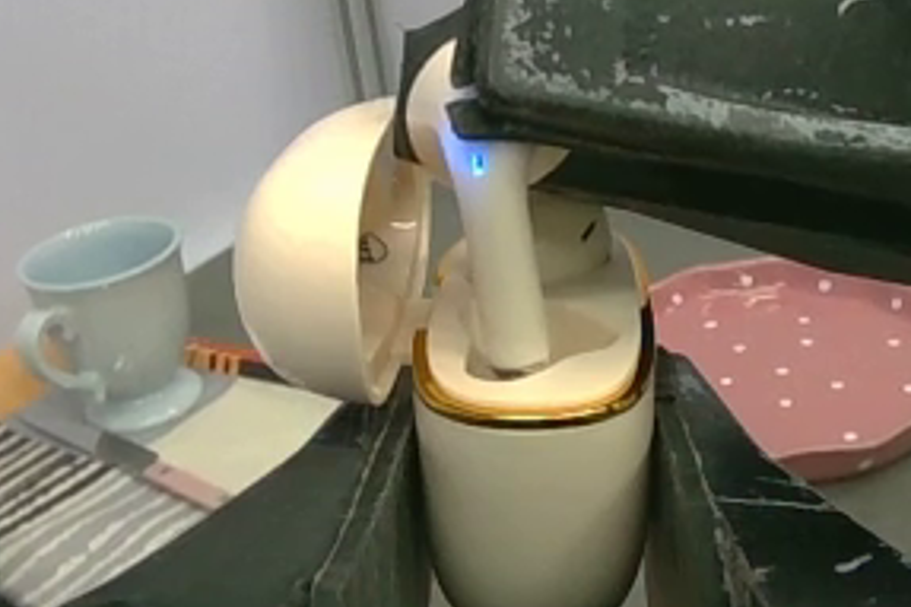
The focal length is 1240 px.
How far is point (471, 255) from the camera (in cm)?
11.1
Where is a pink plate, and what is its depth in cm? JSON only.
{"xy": [842, 373], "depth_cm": 62.9}
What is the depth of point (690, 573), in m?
0.09
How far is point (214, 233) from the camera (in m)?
0.91
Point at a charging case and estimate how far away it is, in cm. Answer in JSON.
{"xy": [531, 459], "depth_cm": 10.7}
